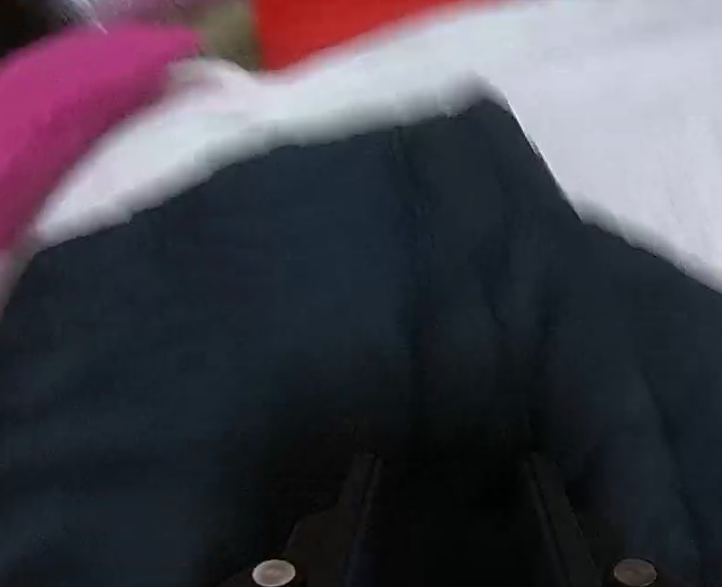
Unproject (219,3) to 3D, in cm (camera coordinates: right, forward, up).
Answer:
(-25.2, 81.9, 48.0)

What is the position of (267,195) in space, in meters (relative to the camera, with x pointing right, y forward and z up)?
(-0.047, 0.267, 0.047)

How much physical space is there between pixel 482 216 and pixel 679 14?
1.302 ft

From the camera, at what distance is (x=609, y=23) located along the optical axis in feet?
1.46

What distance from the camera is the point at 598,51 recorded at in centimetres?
39.9

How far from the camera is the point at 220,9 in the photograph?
0.83 metres

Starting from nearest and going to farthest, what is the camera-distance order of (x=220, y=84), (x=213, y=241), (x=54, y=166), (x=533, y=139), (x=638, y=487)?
1. (x=638, y=487)
2. (x=213, y=241)
3. (x=533, y=139)
4. (x=54, y=166)
5. (x=220, y=84)

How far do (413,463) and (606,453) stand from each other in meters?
0.06

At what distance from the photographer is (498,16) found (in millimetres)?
542

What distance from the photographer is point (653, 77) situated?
34.0cm

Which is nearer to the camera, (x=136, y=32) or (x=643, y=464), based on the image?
(x=643, y=464)

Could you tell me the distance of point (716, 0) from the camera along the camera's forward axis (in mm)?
430

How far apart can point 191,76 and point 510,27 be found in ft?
1.16

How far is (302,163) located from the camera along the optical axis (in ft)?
0.91

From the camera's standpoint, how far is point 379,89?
48.0cm

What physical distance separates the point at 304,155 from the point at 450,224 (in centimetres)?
9.7

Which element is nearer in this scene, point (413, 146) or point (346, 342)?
point (346, 342)
